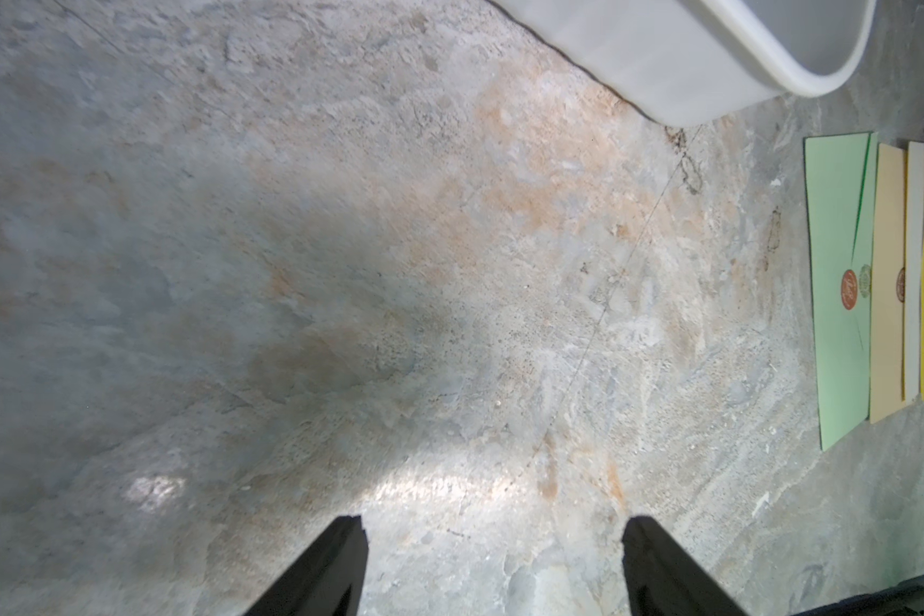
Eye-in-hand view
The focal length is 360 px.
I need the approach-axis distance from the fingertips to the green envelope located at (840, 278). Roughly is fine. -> 20 cm.
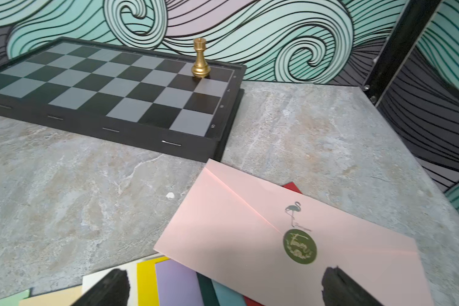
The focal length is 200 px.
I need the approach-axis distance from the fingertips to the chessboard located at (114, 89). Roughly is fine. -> 23 cm.
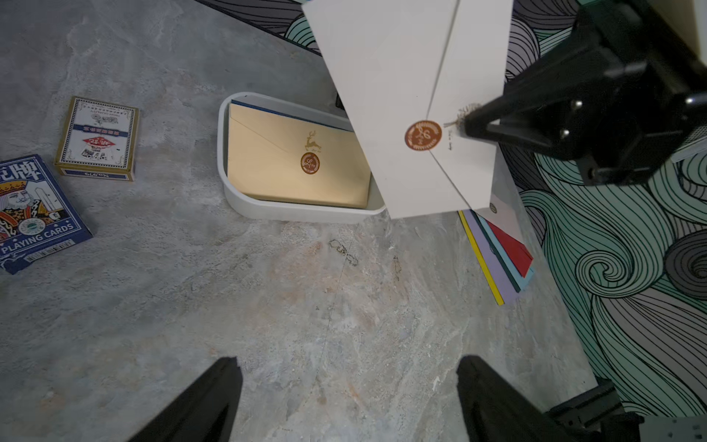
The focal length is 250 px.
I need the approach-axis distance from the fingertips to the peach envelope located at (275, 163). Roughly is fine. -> 28 cm.
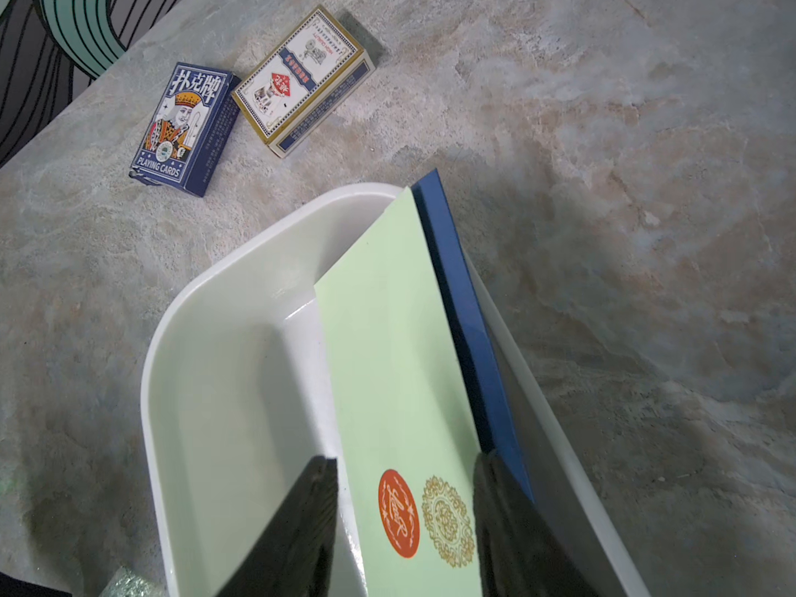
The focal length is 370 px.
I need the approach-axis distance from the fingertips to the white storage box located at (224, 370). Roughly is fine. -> 10 cm.
